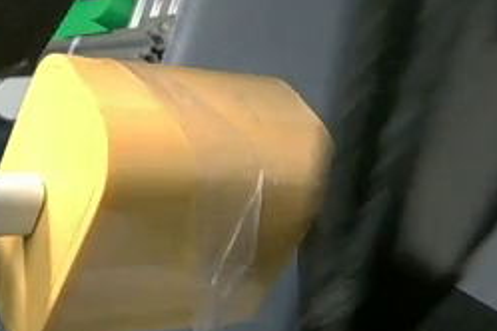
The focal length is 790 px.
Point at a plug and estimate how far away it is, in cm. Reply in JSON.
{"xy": [164, 196], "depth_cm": 10.5}
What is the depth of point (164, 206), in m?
0.11
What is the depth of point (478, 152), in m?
0.07
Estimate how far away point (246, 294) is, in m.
0.12
